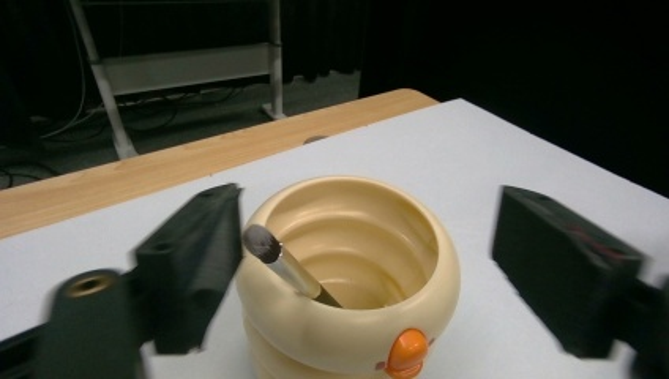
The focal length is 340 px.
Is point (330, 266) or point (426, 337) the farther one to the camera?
point (330, 266)

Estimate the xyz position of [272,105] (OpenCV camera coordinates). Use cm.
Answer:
(-33.3, -45.2, 182.5)

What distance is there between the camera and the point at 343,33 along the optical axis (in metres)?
2.247

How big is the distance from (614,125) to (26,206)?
101.7cm

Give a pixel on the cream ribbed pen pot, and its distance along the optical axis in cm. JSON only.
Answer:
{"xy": [347, 277], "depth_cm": 22.1}

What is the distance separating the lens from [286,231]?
0.187 metres

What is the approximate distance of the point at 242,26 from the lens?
1.497 meters

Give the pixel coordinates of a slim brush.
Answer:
(287,273)

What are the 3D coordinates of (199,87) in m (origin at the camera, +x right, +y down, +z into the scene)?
(-0.782, -0.591, 1.976)

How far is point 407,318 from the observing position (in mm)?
125

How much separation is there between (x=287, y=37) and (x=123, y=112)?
1.002m

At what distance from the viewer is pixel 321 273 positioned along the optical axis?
216 mm

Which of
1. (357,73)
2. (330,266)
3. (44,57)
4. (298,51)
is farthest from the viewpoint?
(357,73)

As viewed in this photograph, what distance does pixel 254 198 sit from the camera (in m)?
0.314

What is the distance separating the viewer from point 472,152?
408 millimetres

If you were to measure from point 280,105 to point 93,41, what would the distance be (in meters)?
0.828

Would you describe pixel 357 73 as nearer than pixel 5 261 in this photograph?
No

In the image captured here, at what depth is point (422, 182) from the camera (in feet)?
1.157

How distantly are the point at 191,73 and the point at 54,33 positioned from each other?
1.568 ft
